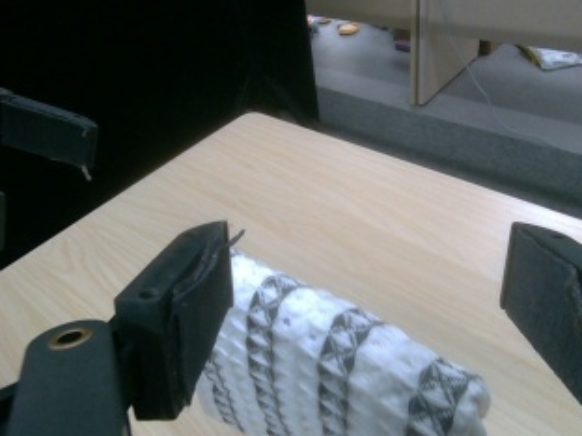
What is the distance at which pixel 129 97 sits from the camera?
4.039ft

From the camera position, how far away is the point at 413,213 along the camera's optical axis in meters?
0.448

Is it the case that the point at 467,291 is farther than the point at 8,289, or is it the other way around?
the point at 8,289

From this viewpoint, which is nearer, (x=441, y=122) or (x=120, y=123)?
(x=120, y=123)

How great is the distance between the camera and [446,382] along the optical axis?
0.119 metres

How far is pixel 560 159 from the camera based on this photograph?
1.349 metres

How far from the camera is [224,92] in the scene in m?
1.508

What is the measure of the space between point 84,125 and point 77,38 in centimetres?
104.8

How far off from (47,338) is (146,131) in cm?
134.1

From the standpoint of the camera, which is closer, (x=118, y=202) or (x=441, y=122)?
(x=118, y=202)

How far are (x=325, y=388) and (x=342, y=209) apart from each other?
1.109ft

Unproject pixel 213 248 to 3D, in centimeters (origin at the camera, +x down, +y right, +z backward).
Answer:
(0.7, -1.7, -9.2)

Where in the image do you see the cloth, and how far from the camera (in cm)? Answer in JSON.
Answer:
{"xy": [327, 366], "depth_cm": 14.0}

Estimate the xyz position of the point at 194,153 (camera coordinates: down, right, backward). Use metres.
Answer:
(-0.096, -0.142, -0.624)

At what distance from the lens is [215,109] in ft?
4.917

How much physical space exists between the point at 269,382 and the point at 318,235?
0.286 metres

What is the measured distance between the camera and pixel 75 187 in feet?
3.917

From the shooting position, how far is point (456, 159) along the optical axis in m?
1.466
